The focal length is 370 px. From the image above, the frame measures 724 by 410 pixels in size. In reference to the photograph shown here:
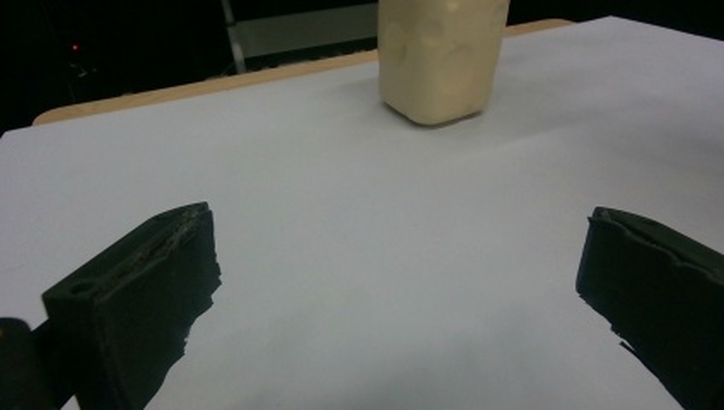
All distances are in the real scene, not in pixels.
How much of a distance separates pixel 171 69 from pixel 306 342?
5.494 feet

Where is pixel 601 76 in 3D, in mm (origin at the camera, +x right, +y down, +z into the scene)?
(262, -140, 397)

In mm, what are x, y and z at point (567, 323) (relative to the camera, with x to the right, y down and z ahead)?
(96, 55, 171)

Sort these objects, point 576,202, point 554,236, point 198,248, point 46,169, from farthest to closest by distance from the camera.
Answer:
point 46,169
point 576,202
point 554,236
point 198,248

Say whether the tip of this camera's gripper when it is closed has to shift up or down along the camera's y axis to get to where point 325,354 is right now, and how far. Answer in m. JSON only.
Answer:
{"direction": "down", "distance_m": 0.059}

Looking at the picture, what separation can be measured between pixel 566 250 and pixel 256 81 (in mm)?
398

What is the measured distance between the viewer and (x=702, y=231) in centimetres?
21.5

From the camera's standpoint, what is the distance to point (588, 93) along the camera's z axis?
0.365 m

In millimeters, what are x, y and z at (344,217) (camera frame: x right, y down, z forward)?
(-10, 8, 230)

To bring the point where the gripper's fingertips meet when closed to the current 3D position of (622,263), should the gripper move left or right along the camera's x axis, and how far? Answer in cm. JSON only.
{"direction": "right", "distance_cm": 4.3}

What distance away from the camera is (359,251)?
0.683ft

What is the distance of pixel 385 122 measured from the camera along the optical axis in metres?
0.326

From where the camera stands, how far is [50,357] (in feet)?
0.181

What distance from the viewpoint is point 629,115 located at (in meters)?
0.328

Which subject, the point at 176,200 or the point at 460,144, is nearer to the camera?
the point at 176,200

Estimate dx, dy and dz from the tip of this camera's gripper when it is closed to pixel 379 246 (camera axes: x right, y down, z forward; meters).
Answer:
(0.000, 0.017, 0.098)

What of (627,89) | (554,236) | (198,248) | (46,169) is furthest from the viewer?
(627,89)

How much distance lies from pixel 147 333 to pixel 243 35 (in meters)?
1.721

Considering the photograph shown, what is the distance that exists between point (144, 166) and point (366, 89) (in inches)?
8.59

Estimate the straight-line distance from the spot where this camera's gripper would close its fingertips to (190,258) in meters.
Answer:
0.058

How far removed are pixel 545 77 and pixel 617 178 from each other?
0.611 feet

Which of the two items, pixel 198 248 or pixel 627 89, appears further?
pixel 627 89

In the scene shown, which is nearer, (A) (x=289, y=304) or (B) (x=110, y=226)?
(A) (x=289, y=304)

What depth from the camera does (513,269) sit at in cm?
19.6

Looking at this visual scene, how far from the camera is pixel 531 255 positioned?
0.667ft

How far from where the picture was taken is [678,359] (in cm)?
6.6

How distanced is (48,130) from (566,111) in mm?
468
